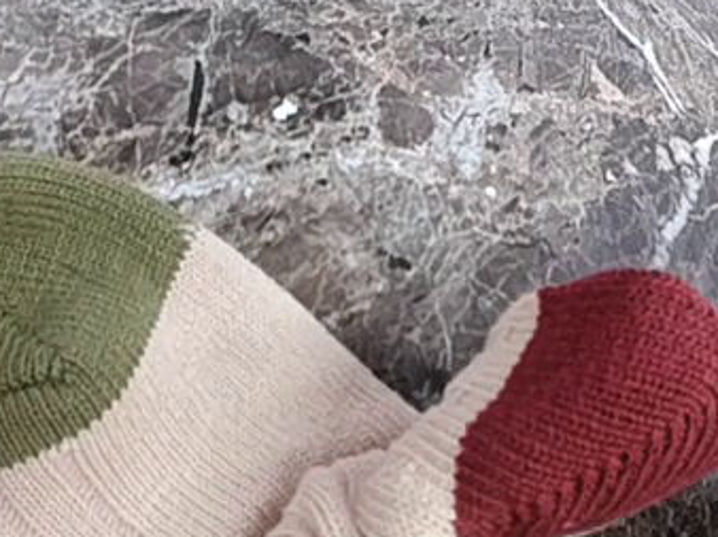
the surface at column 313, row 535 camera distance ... 88 mm
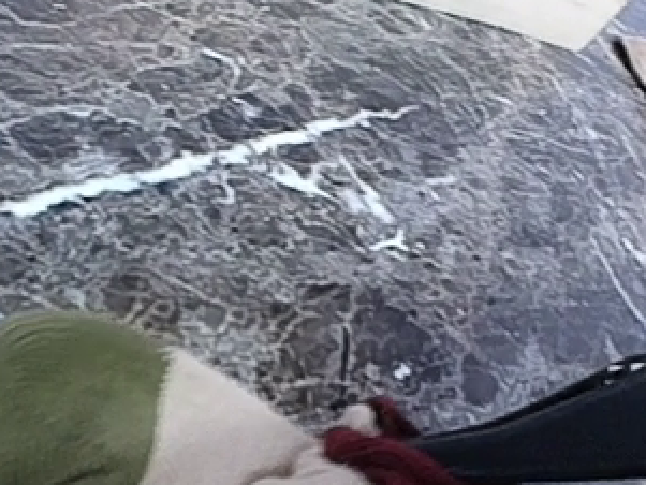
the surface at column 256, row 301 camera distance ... 192 mm
